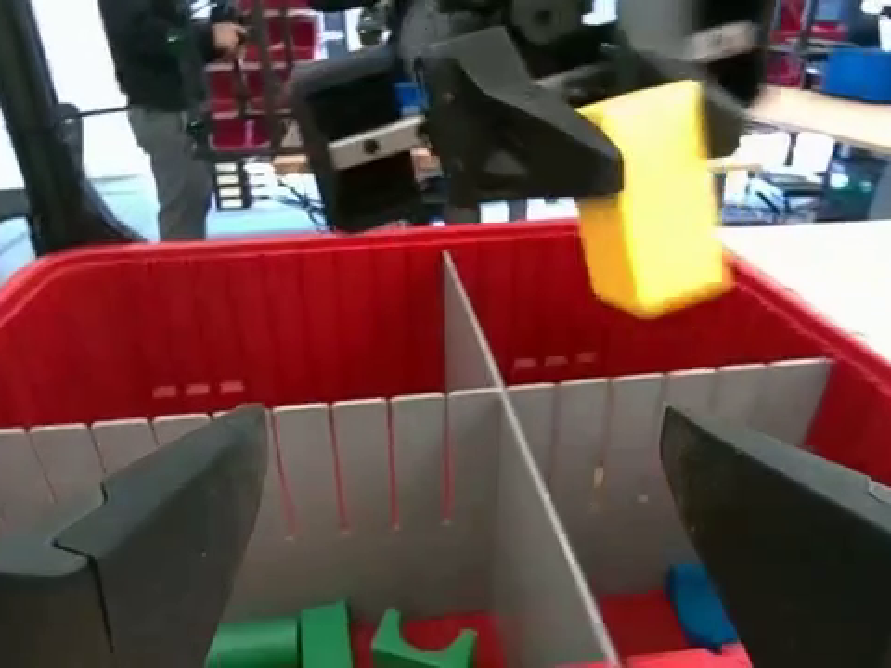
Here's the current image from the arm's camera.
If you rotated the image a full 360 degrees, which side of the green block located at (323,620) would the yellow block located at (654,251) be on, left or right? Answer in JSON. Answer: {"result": "right"}
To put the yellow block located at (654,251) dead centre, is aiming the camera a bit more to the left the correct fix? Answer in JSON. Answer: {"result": "no"}
